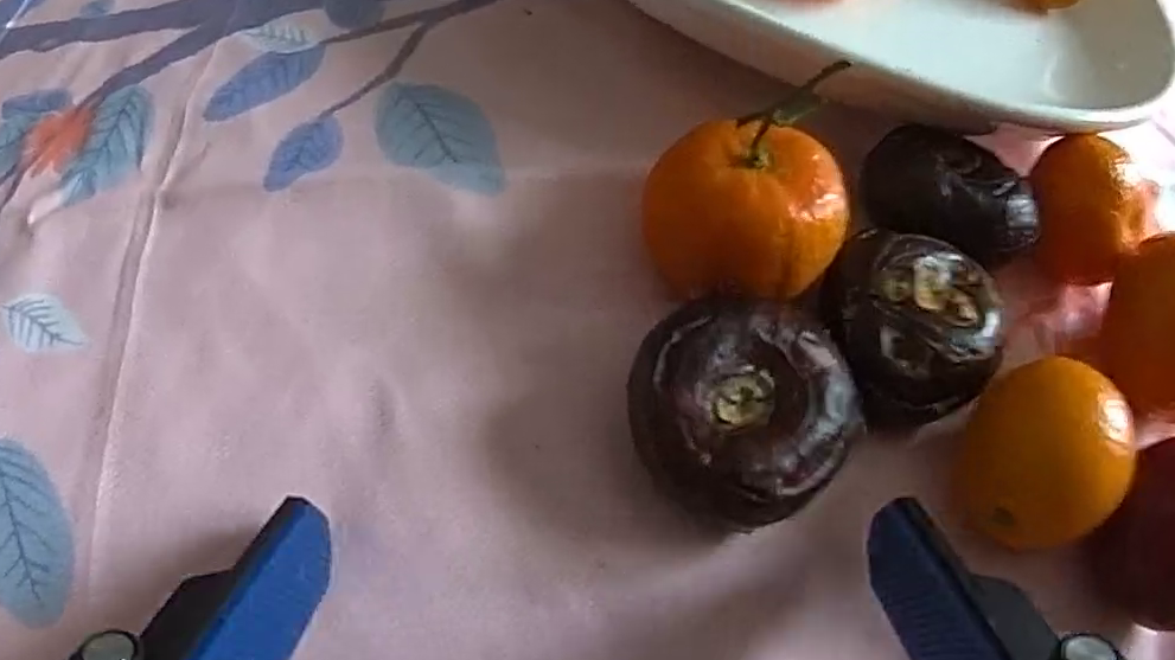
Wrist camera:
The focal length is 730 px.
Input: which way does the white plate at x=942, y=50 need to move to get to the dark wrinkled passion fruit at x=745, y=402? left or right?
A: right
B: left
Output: B
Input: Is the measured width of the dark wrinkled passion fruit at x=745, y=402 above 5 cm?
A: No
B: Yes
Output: A
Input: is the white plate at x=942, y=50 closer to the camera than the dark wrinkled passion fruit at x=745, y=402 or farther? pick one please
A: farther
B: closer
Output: A
